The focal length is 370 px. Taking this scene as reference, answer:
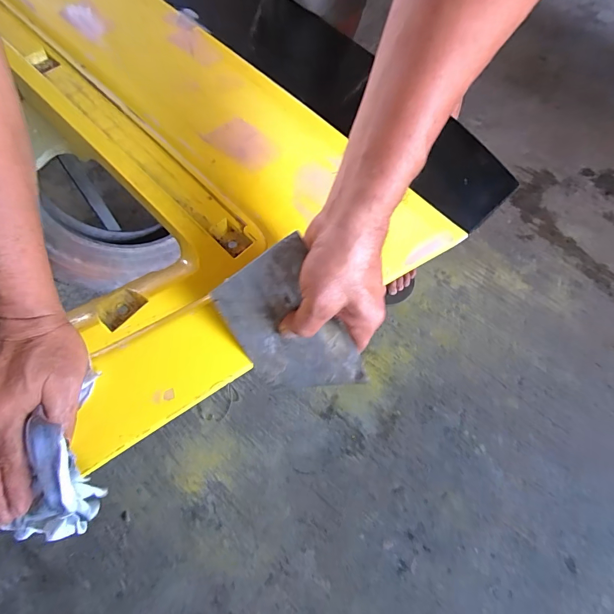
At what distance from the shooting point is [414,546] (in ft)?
2.361

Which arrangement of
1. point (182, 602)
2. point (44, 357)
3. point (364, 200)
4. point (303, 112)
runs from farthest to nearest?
1. point (182, 602)
2. point (303, 112)
3. point (44, 357)
4. point (364, 200)

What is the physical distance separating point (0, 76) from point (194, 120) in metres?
0.200

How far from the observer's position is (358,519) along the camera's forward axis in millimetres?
756

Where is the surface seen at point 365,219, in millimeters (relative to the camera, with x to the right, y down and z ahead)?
(42, -62, 263)

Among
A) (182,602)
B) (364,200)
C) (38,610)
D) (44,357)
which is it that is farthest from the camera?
(38,610)

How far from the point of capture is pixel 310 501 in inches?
30.68

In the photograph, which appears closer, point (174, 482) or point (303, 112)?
point (303, 112)

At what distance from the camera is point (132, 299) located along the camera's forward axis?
384 mm

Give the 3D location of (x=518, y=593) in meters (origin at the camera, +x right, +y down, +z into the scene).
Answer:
(0.387, 0.524, 0.677)

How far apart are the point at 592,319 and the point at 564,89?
871 mm

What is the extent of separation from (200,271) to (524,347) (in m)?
0.759

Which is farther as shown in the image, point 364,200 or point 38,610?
point 38,610

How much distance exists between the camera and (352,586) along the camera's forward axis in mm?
716

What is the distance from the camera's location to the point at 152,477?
2.945 feet

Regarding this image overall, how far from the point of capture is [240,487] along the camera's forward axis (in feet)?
2.648

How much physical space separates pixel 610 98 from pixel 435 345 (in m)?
1.018

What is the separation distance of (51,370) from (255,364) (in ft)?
0.546

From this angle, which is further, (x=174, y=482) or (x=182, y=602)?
(x=174, y=482)

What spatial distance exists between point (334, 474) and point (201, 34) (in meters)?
0.806

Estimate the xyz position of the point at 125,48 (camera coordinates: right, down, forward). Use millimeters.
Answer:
(-234, -334, 478)

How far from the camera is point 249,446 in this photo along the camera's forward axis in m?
0.843

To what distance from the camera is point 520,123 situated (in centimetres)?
120.1
